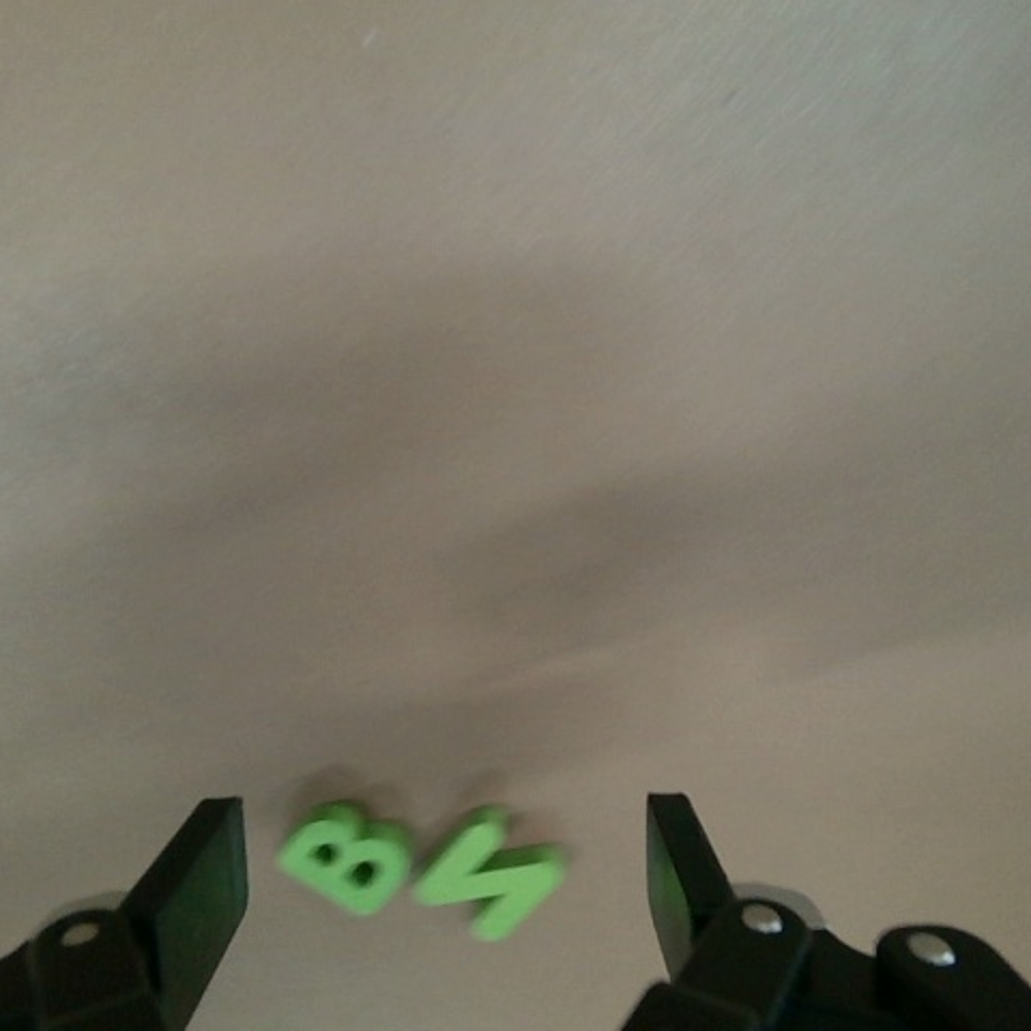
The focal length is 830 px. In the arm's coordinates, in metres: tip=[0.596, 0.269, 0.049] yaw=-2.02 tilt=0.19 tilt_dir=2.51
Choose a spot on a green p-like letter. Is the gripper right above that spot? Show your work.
Green p-like letter: at (353, 860)
Spot straight below the gripper: (462, 687)
Error right in the picture ≈ -0.030 m
Error up in the picture ≈ -0.049 m
Picture right, in the arm's axes = (cos(yaw), sin(yaw)) = (cos(-2.02), sin(-2.02)) = (-0.434, -0.901)
Picture up, in the arm's axes = (-sin(yaw), cos(yaw)) = (0.901, -0.434)
Move = error right × picture right + error up × picture up = -0.030 × (-0.434, -0.901) + (-0.049) × (0.901, -0.434) = (-0.031, 0.048) m
Target = tip + move = (0.596, 0.269) + (-0.031, 0.048) = (0.565, 0.317) m
Length of the move = √((-0.031)² + 0.048²) = 0.057 m
Lined up (within 0.02 m)? 0.057 ≥ 0.02, so no
